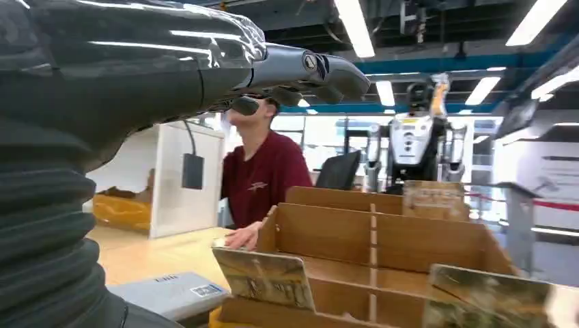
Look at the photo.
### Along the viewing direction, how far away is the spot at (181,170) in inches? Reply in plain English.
From the viewpoint of this photo, the spot at (181,170) is 26 inches away.

